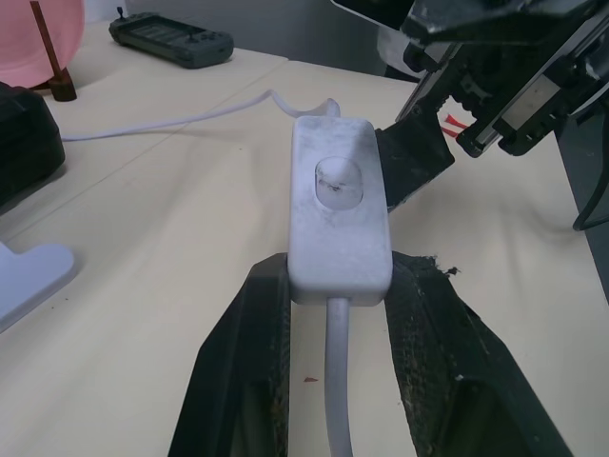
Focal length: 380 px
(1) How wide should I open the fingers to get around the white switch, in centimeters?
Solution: 2.4 centimetres
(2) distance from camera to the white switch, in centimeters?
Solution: 9.4 centimetres
